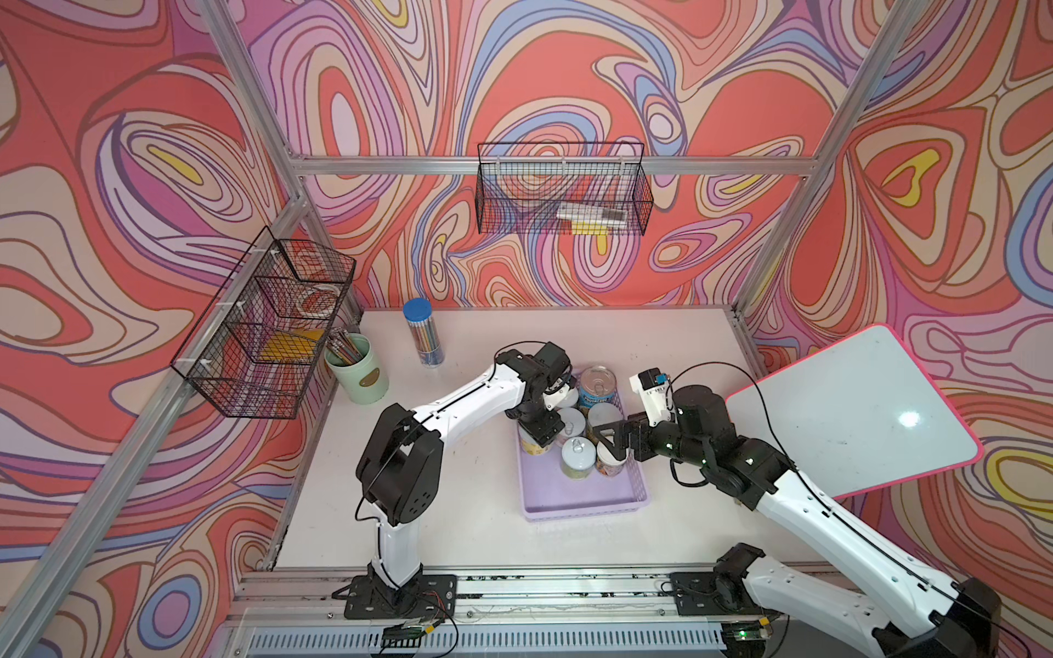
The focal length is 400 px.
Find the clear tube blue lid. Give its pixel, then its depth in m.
(418, 313), 0.944 m
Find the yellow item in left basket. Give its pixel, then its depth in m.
(293, 344), 0.723 m
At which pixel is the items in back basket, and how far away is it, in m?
(586, 219), 0.922 m
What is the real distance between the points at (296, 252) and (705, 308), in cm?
115.0
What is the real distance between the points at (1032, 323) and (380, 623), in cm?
110.1
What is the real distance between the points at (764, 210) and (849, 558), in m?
0.852
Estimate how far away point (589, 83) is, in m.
0.810
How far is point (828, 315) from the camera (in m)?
0.899
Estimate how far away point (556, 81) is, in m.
0.813
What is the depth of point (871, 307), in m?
0.790
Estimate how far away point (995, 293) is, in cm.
58.2
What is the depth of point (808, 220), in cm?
96.9
